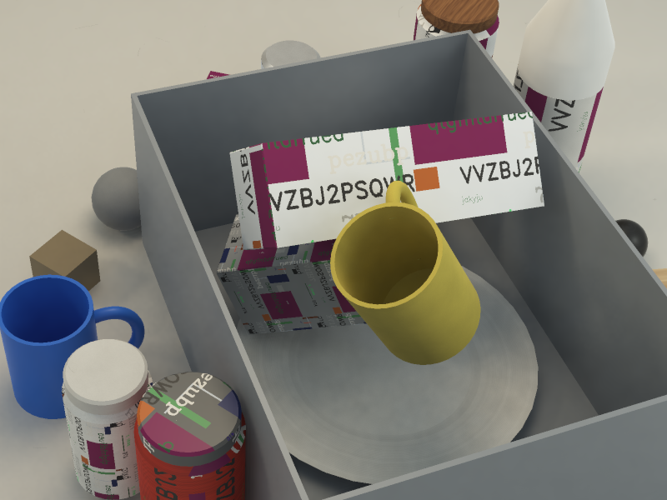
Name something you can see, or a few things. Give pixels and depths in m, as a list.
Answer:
- mug [48,321]: 0.945 m

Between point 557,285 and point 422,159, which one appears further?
point 557,285

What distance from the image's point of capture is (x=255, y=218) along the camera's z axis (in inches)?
33.56

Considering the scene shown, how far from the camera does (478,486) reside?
0.75 m

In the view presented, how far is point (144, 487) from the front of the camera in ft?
2.63

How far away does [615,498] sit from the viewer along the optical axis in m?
0.84

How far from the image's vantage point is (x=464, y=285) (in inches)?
31.95

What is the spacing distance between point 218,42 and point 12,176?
0.28 m

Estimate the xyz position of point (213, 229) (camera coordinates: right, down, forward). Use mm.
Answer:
(-108, -19, 1078)

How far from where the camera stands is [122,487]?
34.08 inches

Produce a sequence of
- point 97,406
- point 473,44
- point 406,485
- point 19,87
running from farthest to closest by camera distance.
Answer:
point 19,87 → point 473,44 → point 97,406 → point 406,485

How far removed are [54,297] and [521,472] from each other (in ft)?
1.28

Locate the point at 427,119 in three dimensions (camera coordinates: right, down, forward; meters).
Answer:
(0.085, -0.119, 1.084)

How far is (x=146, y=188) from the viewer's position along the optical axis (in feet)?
3.20

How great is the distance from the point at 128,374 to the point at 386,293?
7.74 inches

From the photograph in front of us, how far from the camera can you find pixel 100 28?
50.38 inches

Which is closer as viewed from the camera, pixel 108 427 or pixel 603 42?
pixel 108 427

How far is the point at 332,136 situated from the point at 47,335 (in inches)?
11.62
